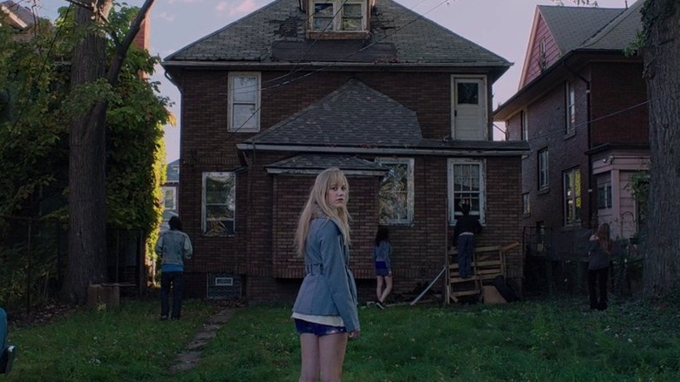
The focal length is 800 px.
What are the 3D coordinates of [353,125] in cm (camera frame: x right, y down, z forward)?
(31, -153, 1866)

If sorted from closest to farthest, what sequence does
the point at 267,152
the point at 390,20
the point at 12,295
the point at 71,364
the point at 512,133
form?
the point at 71,364, the point at 12,295, the point at 267,152, the point at 390,20, the point at 512,133

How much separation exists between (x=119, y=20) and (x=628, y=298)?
421 inches

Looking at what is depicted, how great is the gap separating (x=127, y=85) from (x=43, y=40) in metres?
5.88

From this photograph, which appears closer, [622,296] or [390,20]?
[622,296]

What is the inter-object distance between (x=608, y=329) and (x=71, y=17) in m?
11.8

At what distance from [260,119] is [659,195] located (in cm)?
1061

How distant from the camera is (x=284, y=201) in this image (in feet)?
56.0

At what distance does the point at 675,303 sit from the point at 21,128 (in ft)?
45.1

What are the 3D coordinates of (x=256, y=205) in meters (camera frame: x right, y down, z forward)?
(-1.82, 0.31, 17.55)

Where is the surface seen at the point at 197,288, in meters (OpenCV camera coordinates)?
(-3.57, 2.43, 20.09)

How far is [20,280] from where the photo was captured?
48.8 ft

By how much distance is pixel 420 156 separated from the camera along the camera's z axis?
1819 centimetres

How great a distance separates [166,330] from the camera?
11.5 meters

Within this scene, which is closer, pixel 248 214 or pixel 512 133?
pixel 248 214

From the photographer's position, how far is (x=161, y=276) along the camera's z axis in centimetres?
1344

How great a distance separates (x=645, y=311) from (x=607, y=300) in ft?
7.71

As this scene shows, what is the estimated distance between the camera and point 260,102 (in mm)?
20547

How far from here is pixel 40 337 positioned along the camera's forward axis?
10578 mm

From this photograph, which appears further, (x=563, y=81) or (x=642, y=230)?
(x=563, y=81)

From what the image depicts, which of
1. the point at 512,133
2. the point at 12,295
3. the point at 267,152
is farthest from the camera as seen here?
the point at 512,133

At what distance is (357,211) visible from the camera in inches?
672

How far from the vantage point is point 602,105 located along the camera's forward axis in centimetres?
2241
